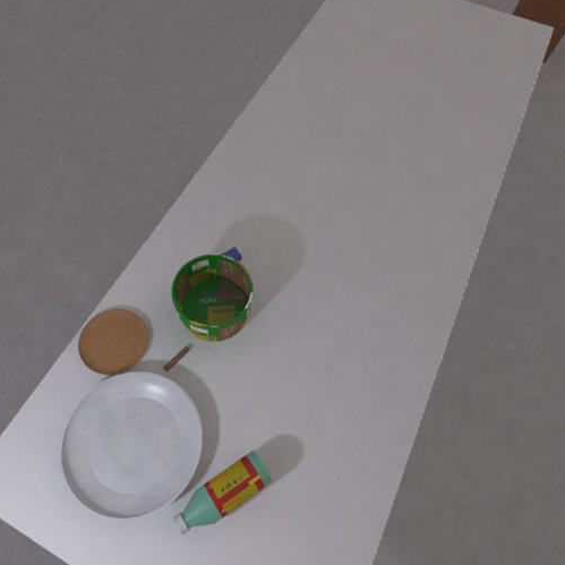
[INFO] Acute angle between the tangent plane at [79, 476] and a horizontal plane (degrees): 30
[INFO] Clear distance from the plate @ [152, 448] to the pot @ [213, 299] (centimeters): 10
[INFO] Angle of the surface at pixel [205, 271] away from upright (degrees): 4
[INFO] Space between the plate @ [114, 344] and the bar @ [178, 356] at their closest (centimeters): 5
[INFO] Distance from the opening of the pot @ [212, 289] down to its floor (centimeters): 9
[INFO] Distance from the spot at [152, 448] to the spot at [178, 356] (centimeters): 17
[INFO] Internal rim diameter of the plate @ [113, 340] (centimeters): 13
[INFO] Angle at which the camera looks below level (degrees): 63
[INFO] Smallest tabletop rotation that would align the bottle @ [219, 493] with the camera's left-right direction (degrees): 35
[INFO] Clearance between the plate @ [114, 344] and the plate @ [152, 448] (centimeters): 2
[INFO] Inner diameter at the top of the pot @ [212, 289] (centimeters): 14
